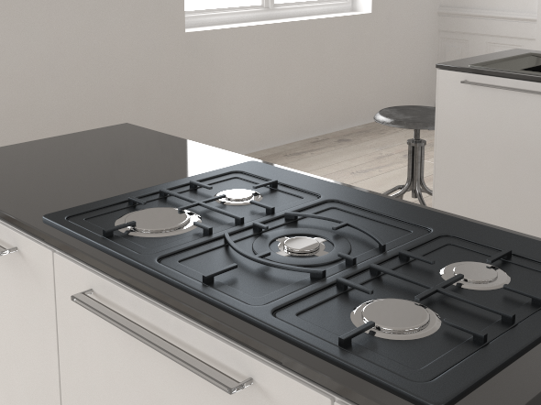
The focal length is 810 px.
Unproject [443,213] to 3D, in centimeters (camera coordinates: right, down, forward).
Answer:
(31, 2, 149)

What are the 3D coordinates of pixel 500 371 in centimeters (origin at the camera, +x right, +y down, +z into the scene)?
(27, 19, 97)

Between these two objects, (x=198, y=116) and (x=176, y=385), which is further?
(x=198, y=116)

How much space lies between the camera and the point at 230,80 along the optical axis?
502 centimetres

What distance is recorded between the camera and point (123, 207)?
4.97ft

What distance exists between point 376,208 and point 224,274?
383 mm

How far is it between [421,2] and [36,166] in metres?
4.99

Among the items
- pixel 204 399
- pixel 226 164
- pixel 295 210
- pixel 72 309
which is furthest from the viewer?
pixel 226 164

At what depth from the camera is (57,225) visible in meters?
1.42

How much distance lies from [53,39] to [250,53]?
4.60ft

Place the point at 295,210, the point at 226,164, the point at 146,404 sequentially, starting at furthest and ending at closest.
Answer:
the point at 226,164, the point at 295,210, the point at 146,404

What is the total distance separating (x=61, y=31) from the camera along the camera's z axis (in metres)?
4.12

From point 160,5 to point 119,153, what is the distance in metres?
2.83

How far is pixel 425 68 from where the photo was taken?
21.2 ft

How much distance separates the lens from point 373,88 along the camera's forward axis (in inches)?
238

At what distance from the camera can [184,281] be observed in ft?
3.92

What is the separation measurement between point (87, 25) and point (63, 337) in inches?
122

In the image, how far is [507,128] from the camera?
2.99m

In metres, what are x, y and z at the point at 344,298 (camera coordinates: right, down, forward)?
(0.10, 0.13, 1.15)

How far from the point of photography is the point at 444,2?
6398mm

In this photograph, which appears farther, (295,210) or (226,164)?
(226,164)

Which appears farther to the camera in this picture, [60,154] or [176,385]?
[60,154]

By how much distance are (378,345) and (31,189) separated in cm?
88
